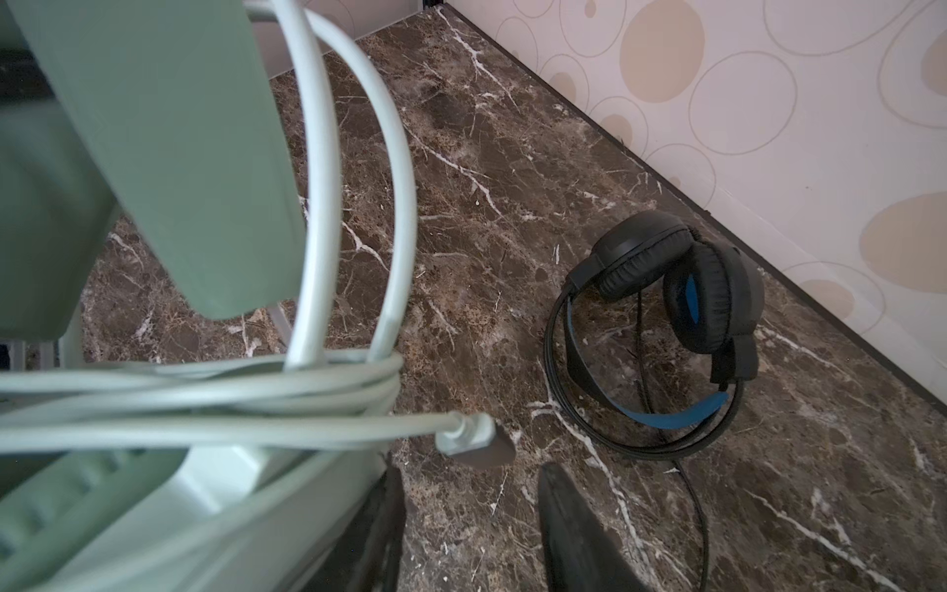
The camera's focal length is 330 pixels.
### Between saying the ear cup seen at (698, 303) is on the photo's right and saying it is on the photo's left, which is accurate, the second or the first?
the first

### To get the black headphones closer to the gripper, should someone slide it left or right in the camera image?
left

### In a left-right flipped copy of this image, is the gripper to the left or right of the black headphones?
right

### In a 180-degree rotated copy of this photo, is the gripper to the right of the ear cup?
yes

